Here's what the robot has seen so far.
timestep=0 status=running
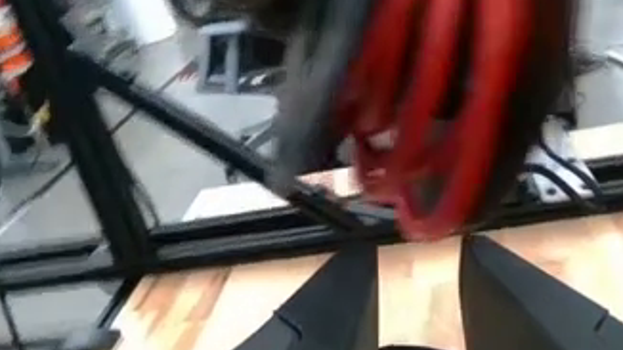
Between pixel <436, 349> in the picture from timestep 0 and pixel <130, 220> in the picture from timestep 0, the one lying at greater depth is pixel <130, 220> in the picture from timestep 0.
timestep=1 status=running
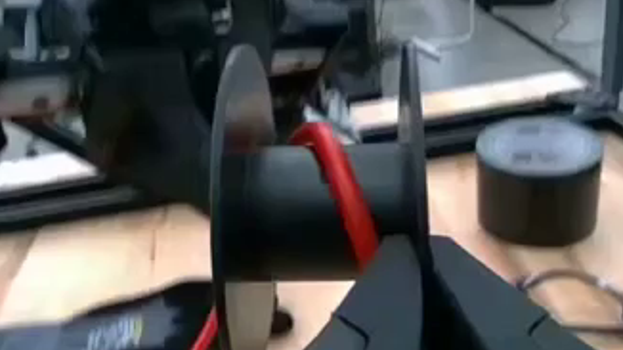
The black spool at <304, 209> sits twelve centimetres from the camera.
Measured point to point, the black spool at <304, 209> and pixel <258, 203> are one centimetre apart.
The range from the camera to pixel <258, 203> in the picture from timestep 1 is twelve centimetres.
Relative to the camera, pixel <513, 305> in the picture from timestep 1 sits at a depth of eight centimetres.
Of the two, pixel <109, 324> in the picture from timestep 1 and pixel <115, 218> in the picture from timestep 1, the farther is pixel <115, 218> in the picture from timestep 1.
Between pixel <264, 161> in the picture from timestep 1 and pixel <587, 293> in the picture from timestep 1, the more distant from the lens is pixel <587, 293> in the picture from timestep 1.
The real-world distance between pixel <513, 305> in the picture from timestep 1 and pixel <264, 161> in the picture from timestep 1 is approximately six centimetres.
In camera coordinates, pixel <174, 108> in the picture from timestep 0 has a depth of fifty-six centimetres.
